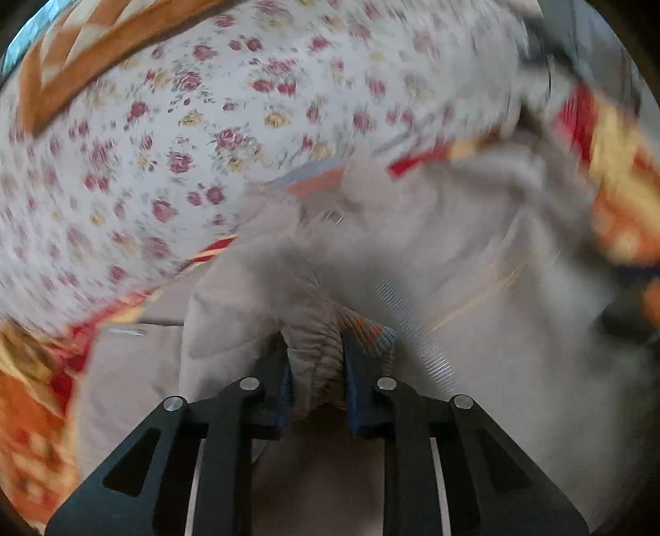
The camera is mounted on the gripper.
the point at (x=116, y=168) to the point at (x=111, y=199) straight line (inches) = 1.5
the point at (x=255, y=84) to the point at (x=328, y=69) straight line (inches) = 3.7
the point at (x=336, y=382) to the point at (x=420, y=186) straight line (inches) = 8.5
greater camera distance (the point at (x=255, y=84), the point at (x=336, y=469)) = point at (x=255, y=84)
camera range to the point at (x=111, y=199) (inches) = 8.9
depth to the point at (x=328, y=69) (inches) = 9.6
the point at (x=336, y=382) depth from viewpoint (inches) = 4.0
